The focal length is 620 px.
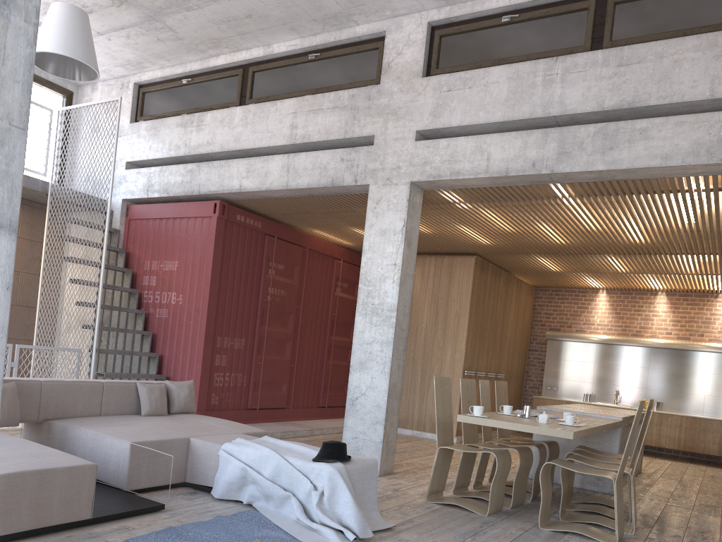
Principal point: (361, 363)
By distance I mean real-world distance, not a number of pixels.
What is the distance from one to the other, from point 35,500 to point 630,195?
6.05 m

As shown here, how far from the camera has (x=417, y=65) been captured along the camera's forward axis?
678 centimetres

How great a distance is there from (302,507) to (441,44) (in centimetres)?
519

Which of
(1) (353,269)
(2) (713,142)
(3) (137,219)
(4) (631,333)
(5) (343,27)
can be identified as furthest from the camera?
(4) (631,333)

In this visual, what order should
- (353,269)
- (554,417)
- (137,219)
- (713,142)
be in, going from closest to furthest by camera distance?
(713,142)
(554,417)
(137,219)
(353,269)

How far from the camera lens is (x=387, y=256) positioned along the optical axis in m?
6.87

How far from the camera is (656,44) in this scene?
554 centimetres

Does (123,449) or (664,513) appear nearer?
(123,449)

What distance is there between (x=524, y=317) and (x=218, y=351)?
719 centimetres

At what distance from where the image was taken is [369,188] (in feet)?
23.1

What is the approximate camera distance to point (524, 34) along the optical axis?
629 cm

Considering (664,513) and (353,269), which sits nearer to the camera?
(664,513)

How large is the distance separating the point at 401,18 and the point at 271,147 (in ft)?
7.09

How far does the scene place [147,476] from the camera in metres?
5.02

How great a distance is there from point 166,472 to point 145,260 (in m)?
4.86

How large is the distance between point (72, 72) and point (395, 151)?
3540 mm

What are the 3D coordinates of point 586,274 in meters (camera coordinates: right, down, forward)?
(4.21, -1.67, 11.56)

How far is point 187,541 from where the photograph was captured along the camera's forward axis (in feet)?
12.8

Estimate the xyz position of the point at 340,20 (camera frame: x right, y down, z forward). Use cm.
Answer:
(-24, -397, 715)

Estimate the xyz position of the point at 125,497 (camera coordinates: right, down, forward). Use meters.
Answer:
(-1.78, 1.00, 4.68)

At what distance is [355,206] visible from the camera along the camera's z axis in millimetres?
8161

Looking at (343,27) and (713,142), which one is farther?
(343,27)

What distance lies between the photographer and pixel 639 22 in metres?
5.73
